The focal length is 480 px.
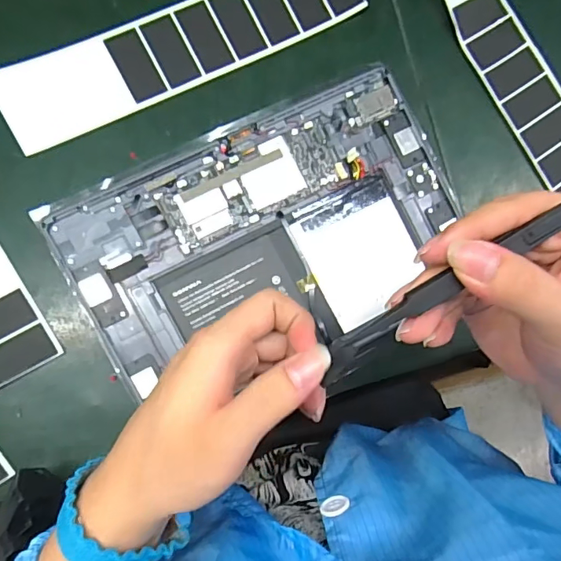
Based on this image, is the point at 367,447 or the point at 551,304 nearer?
the point at 551,304

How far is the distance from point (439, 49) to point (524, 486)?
1.071ft

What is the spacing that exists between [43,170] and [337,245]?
209 mm

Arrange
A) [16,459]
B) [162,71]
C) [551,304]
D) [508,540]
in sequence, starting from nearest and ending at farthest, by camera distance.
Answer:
[551,304], [508,540], [16,459], [162,71]

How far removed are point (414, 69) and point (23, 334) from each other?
1.130 feet

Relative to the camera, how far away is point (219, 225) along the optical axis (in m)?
0.329

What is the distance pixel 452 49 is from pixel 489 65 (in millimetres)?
31

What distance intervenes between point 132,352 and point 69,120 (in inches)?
6.65

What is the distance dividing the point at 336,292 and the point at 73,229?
17.4 cm

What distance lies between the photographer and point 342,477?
33.3 cm

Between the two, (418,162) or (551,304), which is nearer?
(551,304)

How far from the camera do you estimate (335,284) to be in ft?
1.080

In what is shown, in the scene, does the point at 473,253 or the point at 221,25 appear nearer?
the point at 473,253

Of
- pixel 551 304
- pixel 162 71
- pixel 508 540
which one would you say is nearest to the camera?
pixel 551 304

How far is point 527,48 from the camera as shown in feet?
1.274

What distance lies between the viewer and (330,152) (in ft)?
1.122

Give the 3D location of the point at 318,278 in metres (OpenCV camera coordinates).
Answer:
(0.027, 0.000, 0.329)

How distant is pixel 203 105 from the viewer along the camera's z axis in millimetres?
365

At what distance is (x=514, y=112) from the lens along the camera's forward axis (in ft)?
1.247

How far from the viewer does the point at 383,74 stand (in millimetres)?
348

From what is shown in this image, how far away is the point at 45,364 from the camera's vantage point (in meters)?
0.332

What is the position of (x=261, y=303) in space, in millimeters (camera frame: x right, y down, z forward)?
(-9, 12, 230)

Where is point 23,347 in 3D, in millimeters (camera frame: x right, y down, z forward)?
(-172, 47, 332)
